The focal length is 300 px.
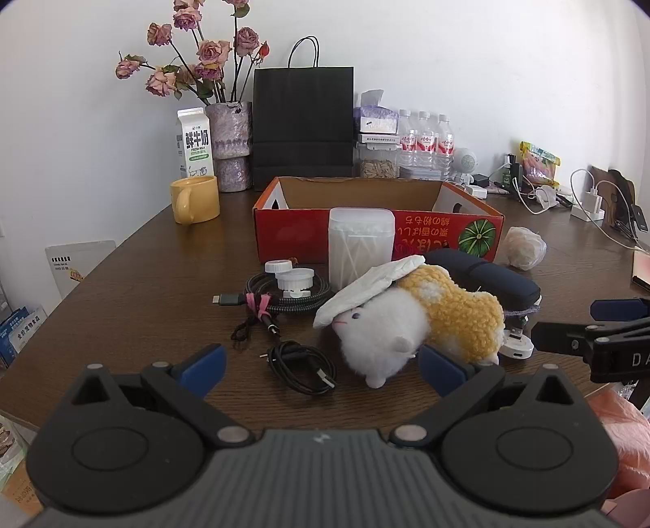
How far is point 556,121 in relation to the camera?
0.781 metres

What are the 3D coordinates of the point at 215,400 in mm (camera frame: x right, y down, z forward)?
(-77, 93, 195)

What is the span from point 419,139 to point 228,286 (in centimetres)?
71.0

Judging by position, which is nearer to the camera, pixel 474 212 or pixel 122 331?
pixel 122 331

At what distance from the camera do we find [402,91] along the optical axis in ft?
2.473

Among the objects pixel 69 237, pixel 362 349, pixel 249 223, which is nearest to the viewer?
pixel 362 349

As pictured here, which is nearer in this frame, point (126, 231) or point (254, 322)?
point (254, 322)

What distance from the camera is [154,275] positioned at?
35.9 cm

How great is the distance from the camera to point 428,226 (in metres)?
0.358

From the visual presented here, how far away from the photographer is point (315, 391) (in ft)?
0.649

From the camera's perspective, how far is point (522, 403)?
0.061 metres

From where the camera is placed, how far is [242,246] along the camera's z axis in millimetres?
437

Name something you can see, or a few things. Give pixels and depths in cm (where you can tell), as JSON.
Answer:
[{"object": "open red cardboard box", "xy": [426, 233], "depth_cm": 36.3}, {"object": "dark blue pouch", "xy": [488, 276], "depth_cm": 27.2}, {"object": "clear cotton swab box", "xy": [360, 248]}, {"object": "yellow mug", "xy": [195, 199], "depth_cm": 51.3}, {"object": "brown table", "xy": [142, 293], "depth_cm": 31.9}, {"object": "black cable", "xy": [301, 366]}]

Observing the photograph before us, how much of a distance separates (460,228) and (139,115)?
924 mm

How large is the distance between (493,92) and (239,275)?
0.965 meters

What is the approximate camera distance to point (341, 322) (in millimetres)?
215

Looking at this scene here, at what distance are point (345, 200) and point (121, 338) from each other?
0.451m

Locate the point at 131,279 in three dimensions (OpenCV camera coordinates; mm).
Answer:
(-256, 12, 348)
